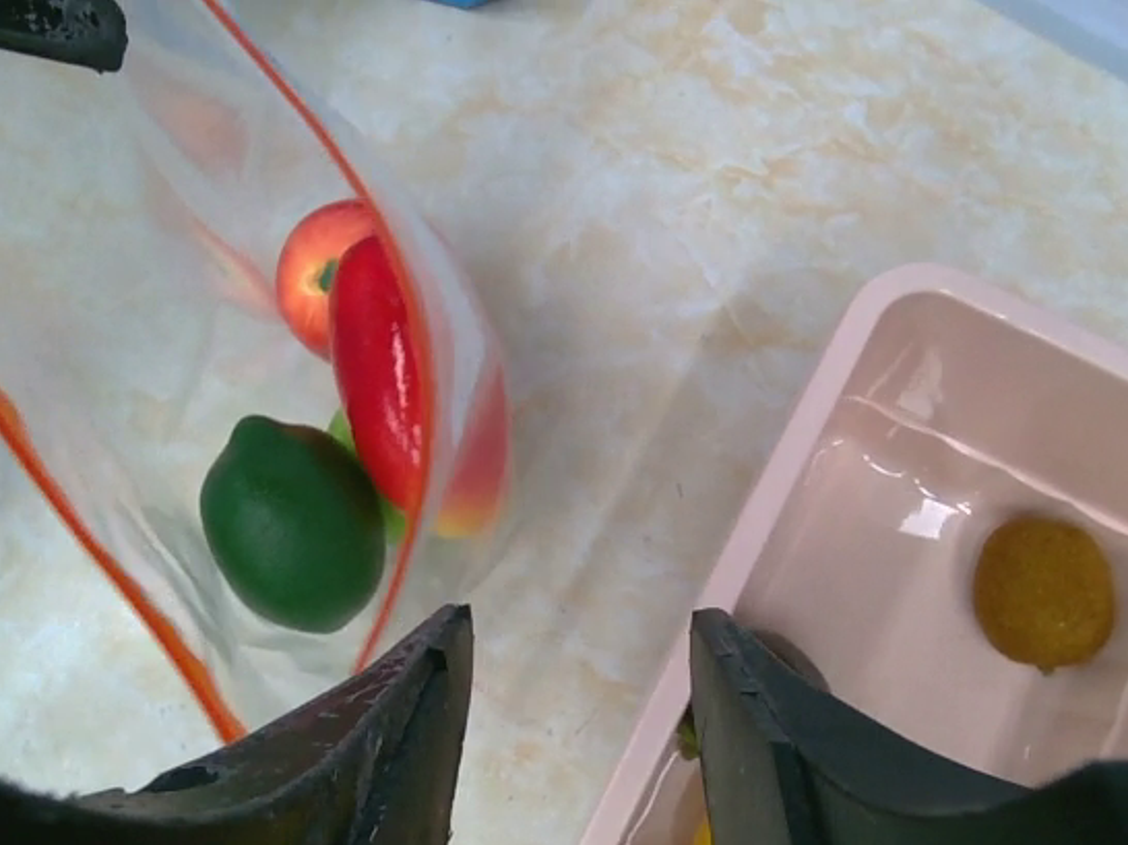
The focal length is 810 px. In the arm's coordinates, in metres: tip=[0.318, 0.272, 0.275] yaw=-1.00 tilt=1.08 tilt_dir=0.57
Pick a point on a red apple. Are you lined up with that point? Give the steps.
Red apple: pixel (335, 226)
Where the gripper would land if lowered vertically: (585, 647)
Error right in the picture ≈ -0.104 m
Error up in the picture ≈ 0.167 m
Picture right, in the arm's axes = (cos(yaw), sin(yaw)) = (cos(-1.00), sin(-1.00)) = (0.540, -0.841)
Picture up, in the arm's axes = (-sin(yaw), cos(yaw)) = (0.841, 0.540)
Move = error right × picture right + error up × picture up = -0.104 × (0.540, -0.841) + 0.167 × (0.841, 0.540) = (0.084, 0.178) m
Target = tip + move = (0.318, 0.272) + (0.084, 0.178) = (0.402, 0.450) m
Length of the move = √(0.084² + 0.178²) = 0.197 m
Lined up (within 0.02 m)? 0.197 ≥ 0.02, so no
